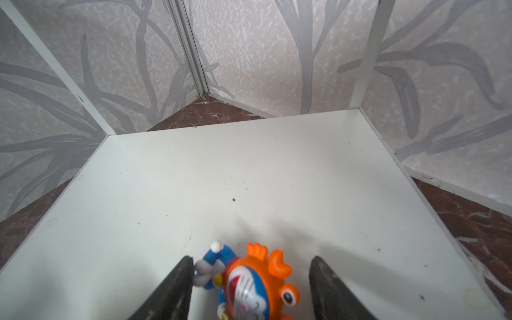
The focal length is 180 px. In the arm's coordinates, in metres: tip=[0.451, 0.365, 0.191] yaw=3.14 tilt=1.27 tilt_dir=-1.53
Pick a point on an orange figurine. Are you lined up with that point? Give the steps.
Orange figurine: pixel (257, 285)
Going straight down, the gripper lands at: (247, 264)
Error right in the picture ≈ 0.006 m
Error up in the picture ≈ -0.012 m
Picture right, in the arm's axes = (cos(yaw), sin(yaw)) = (cos(3.14), sin(3.14)) = (-1.000, 0.002)
Picture up, in the arm's axes = (-sin(yaw), cos(yaw)) = (-0.002, -1.000)
Move = error right × picture right + error up × picture up = 0.006 × (-1.000, 0.002) + (-0.012) × (-0.002, -1.000) = (-0.006, 0.012) m
Target = tip + move = (0.451, 0.365) + (-0.006, 0.012) = (0.445, 0.377) m
Length of the move = √((-0.006)² + 0.012²) = 0.013 m
Lined up (within 0.02 m)? 0.013 < 0.02, so yes
